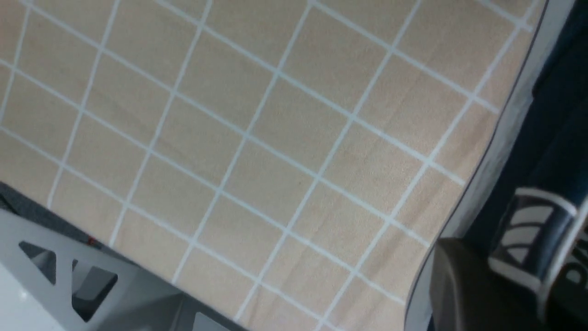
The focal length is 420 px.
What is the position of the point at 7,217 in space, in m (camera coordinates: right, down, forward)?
(-0.208, 0.035, 0.303)

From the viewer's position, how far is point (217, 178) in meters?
0.252

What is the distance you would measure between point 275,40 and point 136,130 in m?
0.102

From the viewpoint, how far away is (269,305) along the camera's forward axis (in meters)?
0.270

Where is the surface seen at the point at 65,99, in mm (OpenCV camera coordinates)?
(-140, -43, 256)

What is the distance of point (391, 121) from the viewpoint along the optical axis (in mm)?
225

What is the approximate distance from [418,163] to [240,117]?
103mm

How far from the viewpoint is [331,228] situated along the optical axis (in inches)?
9.74

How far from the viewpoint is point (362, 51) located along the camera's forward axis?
0.218 meters

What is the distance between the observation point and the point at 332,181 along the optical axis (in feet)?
0.786

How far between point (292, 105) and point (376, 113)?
46 mm

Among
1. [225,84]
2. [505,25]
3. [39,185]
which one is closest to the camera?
[505,25]

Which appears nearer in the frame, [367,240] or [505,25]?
[505,25]

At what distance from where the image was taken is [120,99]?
0.249 m

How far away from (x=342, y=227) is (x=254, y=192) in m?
0.057

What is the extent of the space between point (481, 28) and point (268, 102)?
11.5 cm

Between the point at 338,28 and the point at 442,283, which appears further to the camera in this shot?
the point at 338,28

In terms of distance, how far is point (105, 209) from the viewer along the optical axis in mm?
272

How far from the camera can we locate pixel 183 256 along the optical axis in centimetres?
27.1

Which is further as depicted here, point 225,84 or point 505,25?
point 225,84

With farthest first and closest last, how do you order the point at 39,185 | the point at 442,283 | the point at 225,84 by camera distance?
the point at 39,185 → the point at 225,84 → the point at 442,283

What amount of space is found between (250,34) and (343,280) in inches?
6.07

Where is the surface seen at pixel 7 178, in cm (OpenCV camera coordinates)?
(-19.2, 0.6, 28.0)
